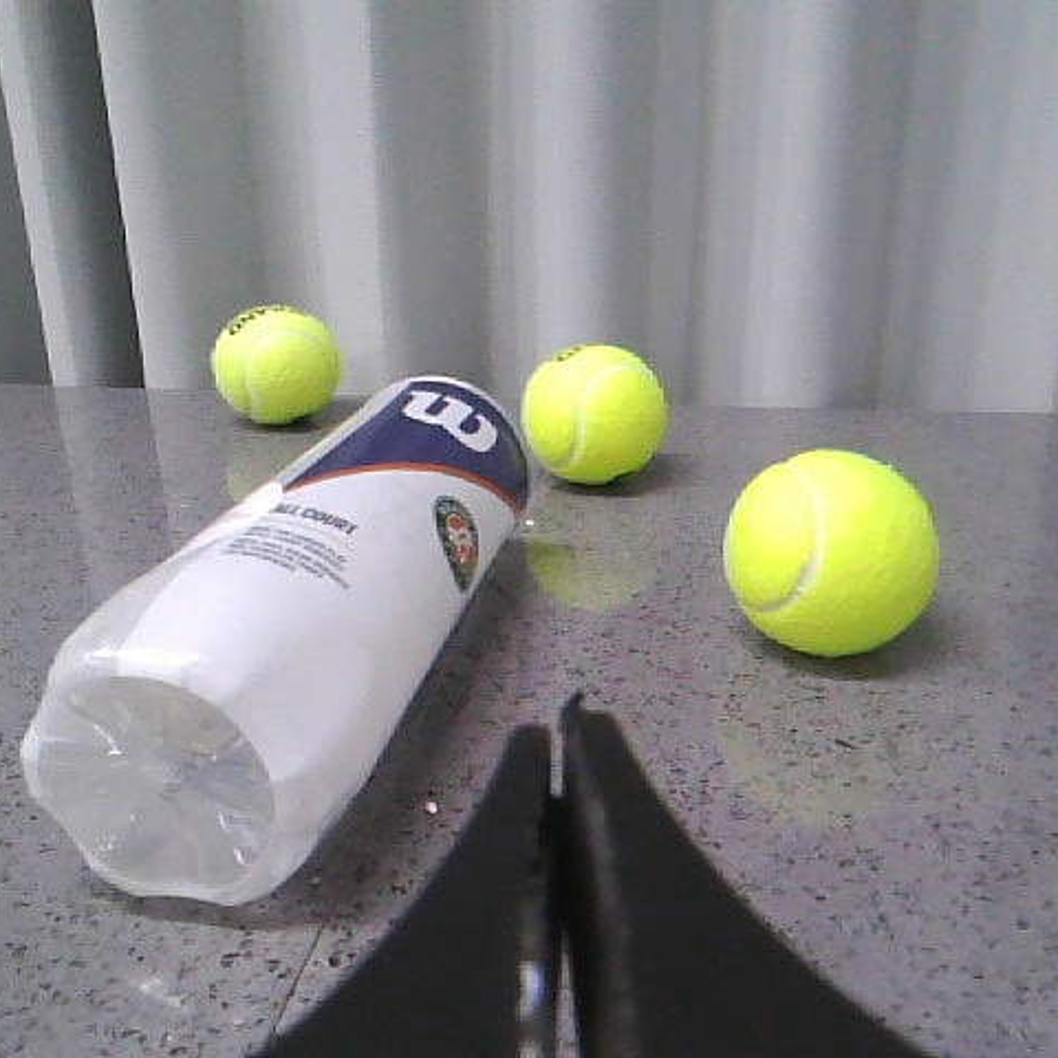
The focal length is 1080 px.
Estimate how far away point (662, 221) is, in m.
0.642
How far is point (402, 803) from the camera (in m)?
0.283
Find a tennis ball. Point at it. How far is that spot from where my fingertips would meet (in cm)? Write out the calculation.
Where the fingertips would meet: at (571, 801), depth ≈ 11.7 cm
Tennis ball: at (832, 538), depth ≈ 32.5 cm
Forward = object depth - fingertip depth = 32.5 - 11.7 = 20.8 cm
Right of the fingertips ≈ 8.3 cm
Down from the fingertips ≈ -2.1 cm
Straight-line distance = √(forward² + right² + down²) = √(20.8² + 8.3² + (-2.1)²) = 22.5 cm
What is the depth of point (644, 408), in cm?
49.1
